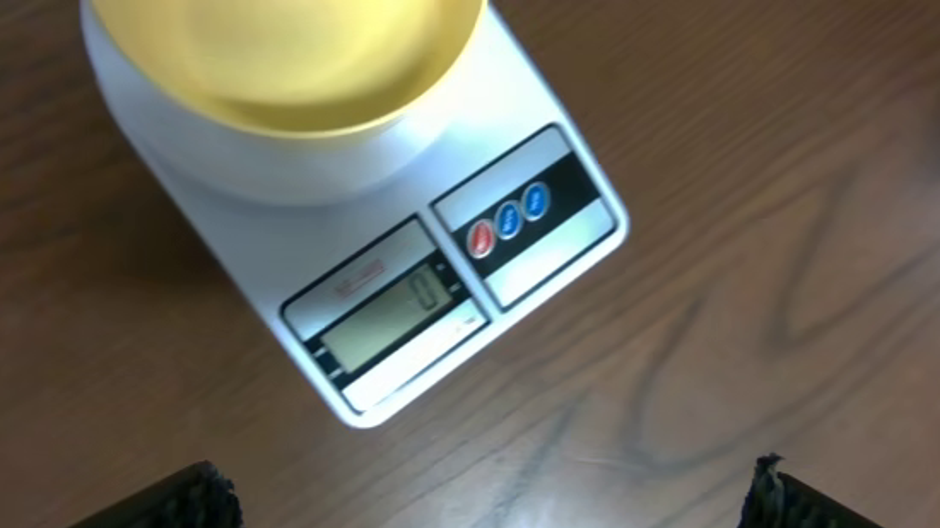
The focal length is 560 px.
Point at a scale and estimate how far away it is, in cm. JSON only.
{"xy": [388, 279], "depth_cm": 22.4}
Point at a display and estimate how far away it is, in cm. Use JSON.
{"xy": [388, 316], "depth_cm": 22.5}
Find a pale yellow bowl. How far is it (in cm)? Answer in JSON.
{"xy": [305, 69], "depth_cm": 20.1}
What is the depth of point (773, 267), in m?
0.281
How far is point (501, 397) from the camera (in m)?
0.251
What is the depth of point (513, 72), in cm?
23.6
